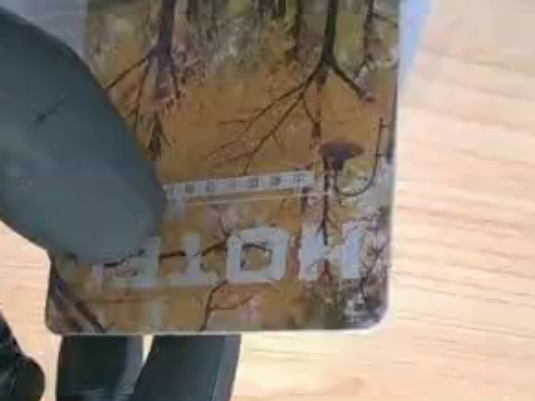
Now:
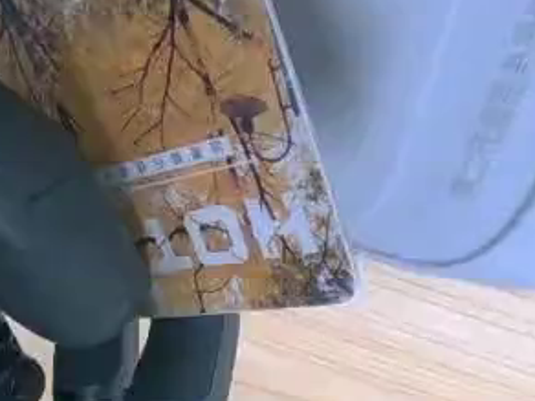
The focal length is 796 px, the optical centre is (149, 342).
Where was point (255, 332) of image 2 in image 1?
hidden
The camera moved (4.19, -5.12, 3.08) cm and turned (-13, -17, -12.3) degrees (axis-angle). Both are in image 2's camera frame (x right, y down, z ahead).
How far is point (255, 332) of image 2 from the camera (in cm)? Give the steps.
In image 1: hidden, so can't triangulate
Depth by eye ≈ 21.1 cm
